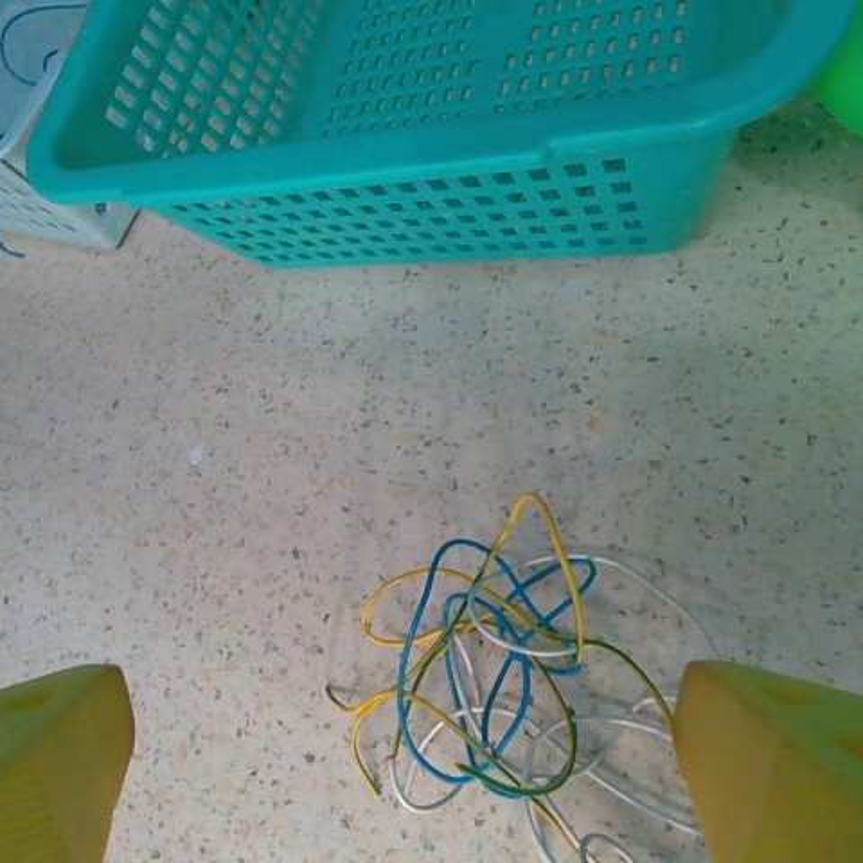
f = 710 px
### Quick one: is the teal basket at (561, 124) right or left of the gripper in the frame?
Right.

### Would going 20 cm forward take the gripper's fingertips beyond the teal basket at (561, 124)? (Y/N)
Y.

